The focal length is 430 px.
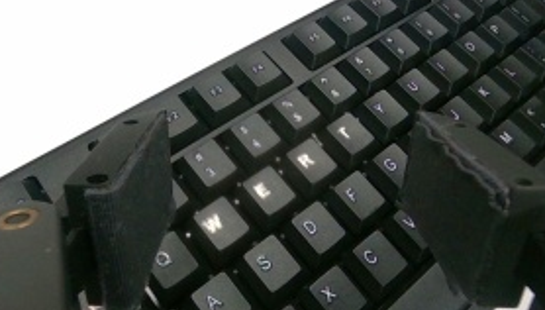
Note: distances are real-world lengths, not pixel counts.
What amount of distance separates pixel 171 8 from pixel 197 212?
0.371 ft

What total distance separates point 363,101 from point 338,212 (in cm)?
4.9

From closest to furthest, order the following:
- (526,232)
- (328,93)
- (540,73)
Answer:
1. (526,232)
2. (328,93)
3. (540,73)

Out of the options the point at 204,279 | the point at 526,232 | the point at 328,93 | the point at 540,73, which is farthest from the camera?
the point at 540,73

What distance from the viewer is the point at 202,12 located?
0.20 m

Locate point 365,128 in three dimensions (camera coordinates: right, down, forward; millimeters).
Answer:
(34, -10, 161)

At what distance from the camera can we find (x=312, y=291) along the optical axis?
0.403ft

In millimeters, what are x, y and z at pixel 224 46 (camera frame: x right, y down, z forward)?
(-22, -48, 193)

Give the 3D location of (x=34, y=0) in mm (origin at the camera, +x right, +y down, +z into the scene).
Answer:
(-106, -68, 190)

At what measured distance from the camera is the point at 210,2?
20.6 centimetres

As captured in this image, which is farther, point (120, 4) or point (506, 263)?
point (120, 4)

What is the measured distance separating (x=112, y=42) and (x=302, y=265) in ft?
0.41

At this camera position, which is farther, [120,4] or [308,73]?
[120,4]

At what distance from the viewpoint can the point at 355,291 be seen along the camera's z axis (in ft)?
0.41

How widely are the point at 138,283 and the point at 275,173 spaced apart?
0.221ft

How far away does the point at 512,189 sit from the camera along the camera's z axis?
7.0 centimetres

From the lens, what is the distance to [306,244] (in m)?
0.13

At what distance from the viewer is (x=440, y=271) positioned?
0.13 m

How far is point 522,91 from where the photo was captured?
176mm

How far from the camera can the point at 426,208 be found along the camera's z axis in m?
0.09

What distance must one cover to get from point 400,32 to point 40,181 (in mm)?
148

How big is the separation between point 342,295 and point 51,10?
6.73 inches

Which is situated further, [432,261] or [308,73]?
[308,73]
